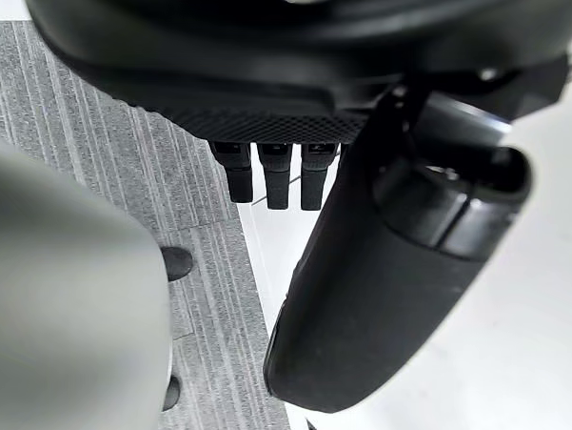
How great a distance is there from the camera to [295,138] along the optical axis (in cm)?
8.0

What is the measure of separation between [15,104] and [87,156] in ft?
0.449

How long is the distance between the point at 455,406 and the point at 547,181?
0.177 metres

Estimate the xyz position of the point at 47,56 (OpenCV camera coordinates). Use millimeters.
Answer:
(-432, -285, 531)

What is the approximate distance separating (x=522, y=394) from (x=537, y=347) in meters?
0.035

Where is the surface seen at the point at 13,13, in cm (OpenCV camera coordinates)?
(-47.4, -35.0, 50.3)

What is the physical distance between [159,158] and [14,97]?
24.7 cm

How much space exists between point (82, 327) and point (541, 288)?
21.2 cm

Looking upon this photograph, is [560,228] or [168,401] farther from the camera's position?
[168,401]

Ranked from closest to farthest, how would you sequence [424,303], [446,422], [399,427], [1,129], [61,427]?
1. [424,303]
2. [61,427]
3. [446,422]
4. [399,427]
5. [1,129]

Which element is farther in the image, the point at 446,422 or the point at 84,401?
the point at 446,422

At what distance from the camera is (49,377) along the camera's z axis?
90 mm

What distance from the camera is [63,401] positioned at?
0.091 meters

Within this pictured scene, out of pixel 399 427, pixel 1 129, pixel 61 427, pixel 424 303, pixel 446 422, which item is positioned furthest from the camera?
pixel 1 129

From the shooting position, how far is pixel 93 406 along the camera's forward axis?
0.100 m

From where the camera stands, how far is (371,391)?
0.220 feet

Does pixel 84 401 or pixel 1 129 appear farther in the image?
pixel 1 129

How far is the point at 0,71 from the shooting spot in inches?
19.75

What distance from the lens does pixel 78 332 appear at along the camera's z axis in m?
0.106

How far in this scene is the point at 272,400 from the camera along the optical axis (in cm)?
61.6

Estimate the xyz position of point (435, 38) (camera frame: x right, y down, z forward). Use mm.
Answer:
(22, -25, 42)

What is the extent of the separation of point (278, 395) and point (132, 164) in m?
0.591

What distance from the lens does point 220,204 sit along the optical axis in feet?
2.033
